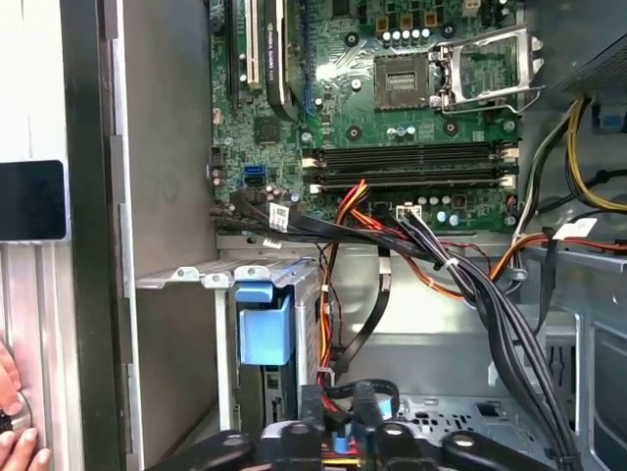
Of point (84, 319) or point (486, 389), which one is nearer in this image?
point (84, 319)

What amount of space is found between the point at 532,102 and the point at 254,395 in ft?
0.872

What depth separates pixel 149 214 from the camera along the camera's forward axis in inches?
9.37

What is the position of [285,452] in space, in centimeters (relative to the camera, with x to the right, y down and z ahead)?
(-0.7, 5.4, 9.8)

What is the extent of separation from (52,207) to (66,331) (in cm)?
12.2

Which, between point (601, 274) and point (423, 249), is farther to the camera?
point (423, 249)

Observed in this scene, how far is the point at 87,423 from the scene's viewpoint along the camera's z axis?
0.183m

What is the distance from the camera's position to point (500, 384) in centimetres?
32.0

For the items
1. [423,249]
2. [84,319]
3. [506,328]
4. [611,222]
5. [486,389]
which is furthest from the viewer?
[486,389]

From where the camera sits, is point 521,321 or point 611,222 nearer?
point 521,321

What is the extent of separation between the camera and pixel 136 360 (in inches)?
7.31

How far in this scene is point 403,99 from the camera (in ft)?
0.996

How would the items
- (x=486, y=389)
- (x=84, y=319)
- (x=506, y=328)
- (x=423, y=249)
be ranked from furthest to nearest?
(x=486, y=389), (x=423, y=249), (x=506, y=328), (x=84, y=319)

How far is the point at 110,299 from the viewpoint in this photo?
0.179 meters

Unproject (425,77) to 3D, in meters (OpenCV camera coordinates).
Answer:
(0.089, -0.126, 0.300)

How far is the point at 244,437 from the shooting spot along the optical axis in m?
0.103

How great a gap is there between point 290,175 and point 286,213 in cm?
8.4

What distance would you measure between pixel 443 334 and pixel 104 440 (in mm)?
254

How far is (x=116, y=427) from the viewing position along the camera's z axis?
181mm

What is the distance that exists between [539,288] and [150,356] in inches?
10.29

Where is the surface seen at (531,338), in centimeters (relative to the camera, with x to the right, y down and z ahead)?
(12.6, 5.6, 22.0)

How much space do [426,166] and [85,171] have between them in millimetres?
232

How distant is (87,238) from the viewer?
17.9 centimetres
